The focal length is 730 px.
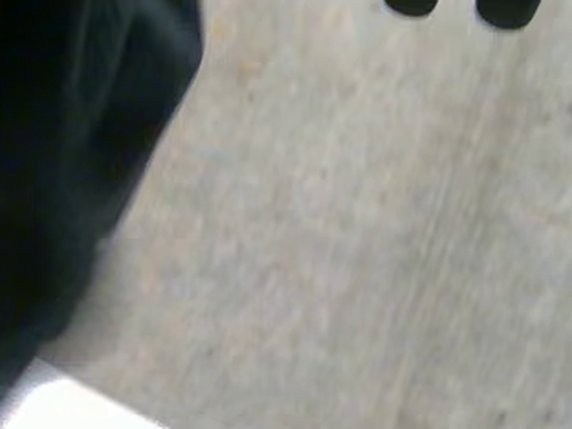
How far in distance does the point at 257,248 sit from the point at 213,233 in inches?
2.30

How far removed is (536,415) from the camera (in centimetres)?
60.8

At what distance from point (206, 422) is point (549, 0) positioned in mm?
531

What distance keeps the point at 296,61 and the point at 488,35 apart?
19.6cm

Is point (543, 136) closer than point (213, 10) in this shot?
Yes

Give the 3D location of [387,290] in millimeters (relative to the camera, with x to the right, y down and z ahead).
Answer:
(97, 73, 684)

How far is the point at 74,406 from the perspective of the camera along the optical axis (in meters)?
0.76

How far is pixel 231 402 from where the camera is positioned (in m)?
0.75

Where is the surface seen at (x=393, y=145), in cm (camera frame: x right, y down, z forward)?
(10.2, -6.5, 69.6)

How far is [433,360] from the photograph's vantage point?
655mm

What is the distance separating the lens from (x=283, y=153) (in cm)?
75.3

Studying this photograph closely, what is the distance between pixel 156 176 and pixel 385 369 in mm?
342

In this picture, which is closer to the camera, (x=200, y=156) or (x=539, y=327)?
(x=539, y=327)

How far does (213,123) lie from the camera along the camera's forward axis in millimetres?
799

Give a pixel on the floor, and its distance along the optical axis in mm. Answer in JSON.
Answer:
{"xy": [530, 286], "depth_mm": 621}

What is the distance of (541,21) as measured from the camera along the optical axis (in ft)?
2.10

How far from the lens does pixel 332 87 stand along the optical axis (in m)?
0.73
